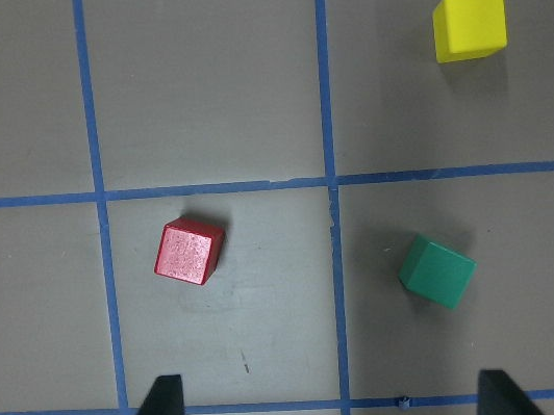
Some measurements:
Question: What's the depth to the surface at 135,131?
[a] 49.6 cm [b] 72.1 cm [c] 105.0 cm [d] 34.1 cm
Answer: [a]

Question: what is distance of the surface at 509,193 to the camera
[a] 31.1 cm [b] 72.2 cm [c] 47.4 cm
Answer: [c]

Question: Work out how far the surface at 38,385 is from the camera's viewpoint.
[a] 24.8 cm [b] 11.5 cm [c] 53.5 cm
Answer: [c]

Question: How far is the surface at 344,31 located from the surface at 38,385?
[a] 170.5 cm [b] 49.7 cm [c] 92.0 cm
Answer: [b]

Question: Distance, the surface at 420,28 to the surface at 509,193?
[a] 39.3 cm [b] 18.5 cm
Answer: [b]

